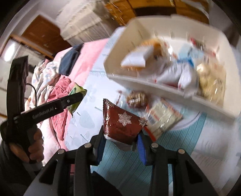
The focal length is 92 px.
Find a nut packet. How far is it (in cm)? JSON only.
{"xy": [136, 100], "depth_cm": 21.4}
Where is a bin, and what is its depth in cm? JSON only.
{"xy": [150, 84], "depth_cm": 15.1}
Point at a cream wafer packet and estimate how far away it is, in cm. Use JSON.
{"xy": [163, 119], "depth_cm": 18.8}
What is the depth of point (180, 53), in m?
0.185
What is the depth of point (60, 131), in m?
0.586
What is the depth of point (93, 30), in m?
1.111
